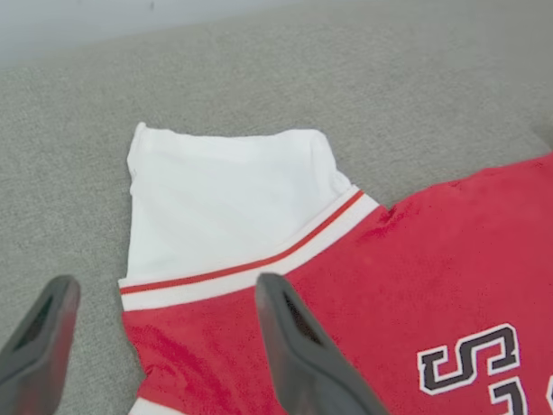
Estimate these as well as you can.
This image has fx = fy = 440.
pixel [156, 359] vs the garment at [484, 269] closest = pixel [156, 359]
